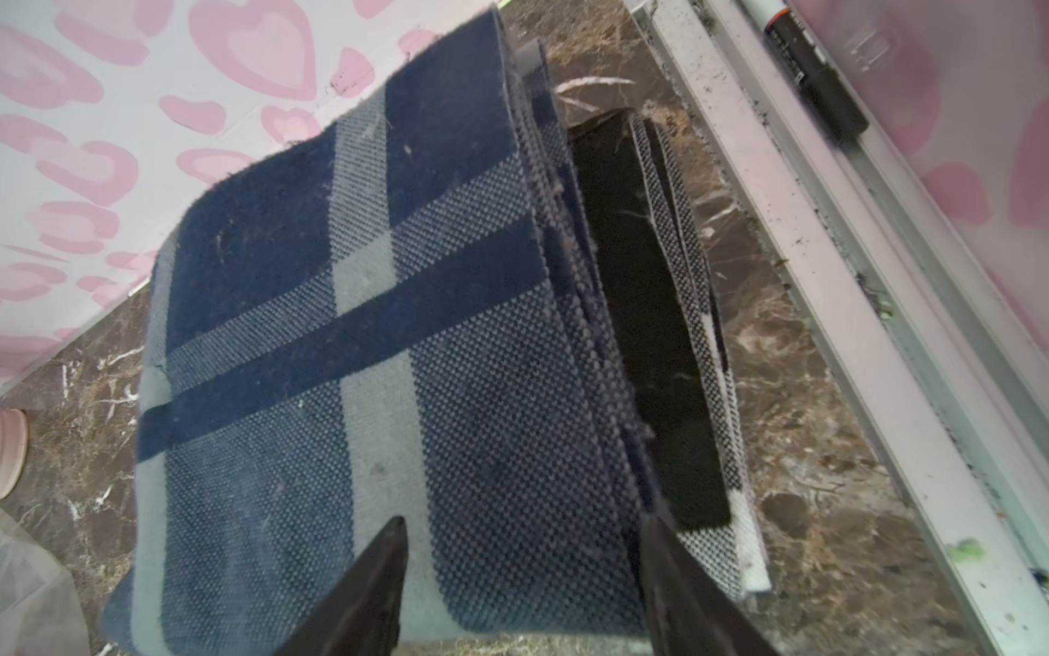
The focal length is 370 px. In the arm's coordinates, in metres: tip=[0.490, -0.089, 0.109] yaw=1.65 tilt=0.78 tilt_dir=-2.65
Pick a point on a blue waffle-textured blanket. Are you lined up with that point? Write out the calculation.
Blue waffle-textured blanket: at (384, 367)
Spot straight below the gripper: (526, 536)
Gap right in the picture ≈ -0.053 m
Gap up in the picture ≈ 0.044 m
Picture right, in the arm's axes = (cos(yaw), sin(yaw)) = (cos(1.65), sin(1.65)) = (-0.079, 0.997)
Picture up, in the arm's axes = (-sin(yaw), cos(yaw)) = (-0.997, -0.079)
Move = gap right * picture right + gap up * picture up = -0.053 * (-0.079, 0.997) + 0.044 * (-0.997, -0.079) = (-0.040, -0.056) m
Target = tip + move = (0.490, -0.089) + (-0.040, -0.056) = (0.450, -0.145) m
Distance to move = sqrt((-0.040)^2 + (-0.056)^2) = 0.069 m
Lined up (within 0.02 m)? 0.069 >= 0.02, so no
